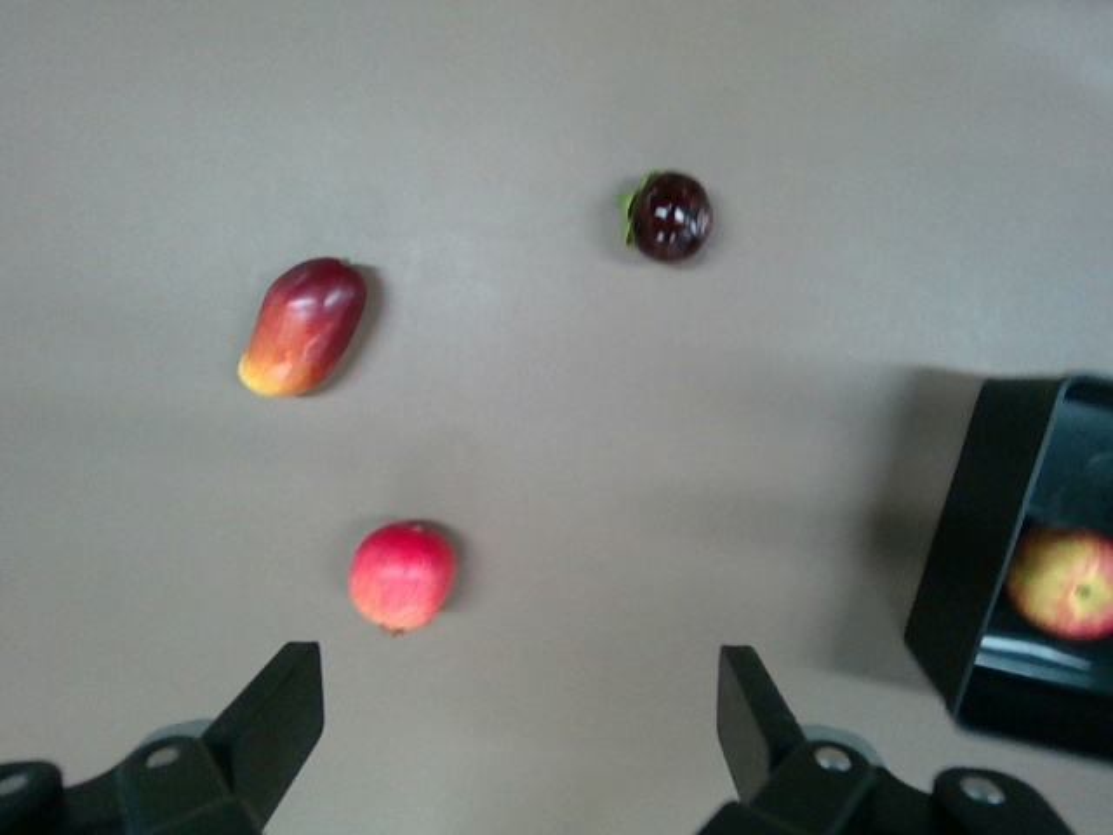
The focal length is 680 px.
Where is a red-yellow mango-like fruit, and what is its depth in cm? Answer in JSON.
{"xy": [301, 327], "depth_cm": 48.0}
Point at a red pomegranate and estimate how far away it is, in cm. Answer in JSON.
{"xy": [400, 576], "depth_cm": 49.1}
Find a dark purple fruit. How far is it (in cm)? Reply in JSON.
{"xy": [672, 218], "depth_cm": 45.2}
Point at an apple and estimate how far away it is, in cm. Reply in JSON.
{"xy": [1063, 583], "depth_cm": 45.1}
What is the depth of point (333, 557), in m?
0.56
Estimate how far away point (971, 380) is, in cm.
50.0
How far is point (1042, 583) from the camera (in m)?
0.46
